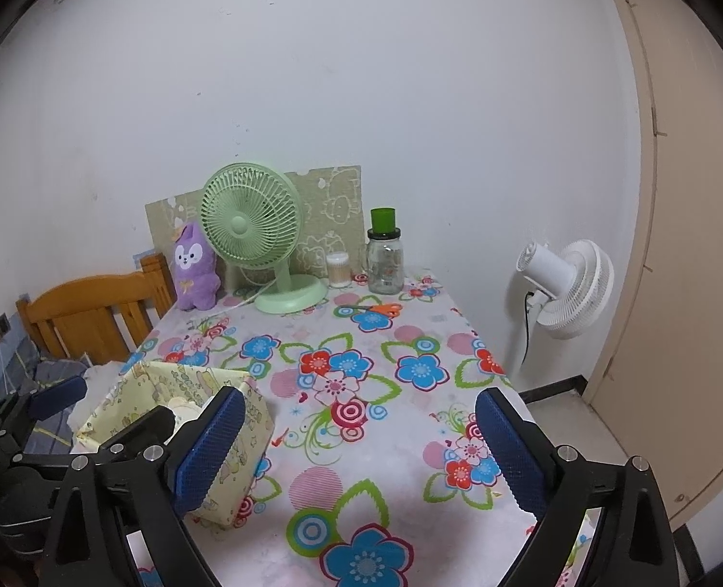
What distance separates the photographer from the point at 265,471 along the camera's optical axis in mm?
288

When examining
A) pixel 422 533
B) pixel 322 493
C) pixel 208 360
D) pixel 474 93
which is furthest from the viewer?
pixel 474 93

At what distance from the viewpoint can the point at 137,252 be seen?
69.0 centimetres

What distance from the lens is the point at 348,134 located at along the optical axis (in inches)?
25.21

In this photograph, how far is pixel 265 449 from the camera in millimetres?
317

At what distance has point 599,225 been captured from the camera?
2.573 feet

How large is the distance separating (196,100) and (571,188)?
1.102 meters

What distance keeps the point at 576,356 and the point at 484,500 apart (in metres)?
1.163

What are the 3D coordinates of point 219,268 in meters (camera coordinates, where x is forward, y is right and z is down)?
(0.746, -0.389, -0.071)

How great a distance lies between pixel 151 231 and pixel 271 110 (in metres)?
0.468

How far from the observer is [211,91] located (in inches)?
21.32

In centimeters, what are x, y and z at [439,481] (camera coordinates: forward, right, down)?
(26.4, 8.4, 20.1)

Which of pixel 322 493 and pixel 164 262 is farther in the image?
pixel 164 262

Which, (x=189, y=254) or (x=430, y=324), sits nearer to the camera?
(x=430, y=324)

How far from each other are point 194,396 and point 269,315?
30.7 centimetres

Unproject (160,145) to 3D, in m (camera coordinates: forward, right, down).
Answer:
(0.579, -0.525, -0.399)

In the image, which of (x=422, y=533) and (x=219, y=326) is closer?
(x=422, y=533)

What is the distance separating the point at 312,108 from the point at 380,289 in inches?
18.37

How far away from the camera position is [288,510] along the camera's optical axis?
0.790 ft

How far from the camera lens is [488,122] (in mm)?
640

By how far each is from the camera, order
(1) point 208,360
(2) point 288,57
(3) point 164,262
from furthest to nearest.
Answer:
(3) point 164,262, (2) point 288,57, (1) point 208,360

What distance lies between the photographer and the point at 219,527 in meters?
0.212

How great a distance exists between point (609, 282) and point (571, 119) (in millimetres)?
518
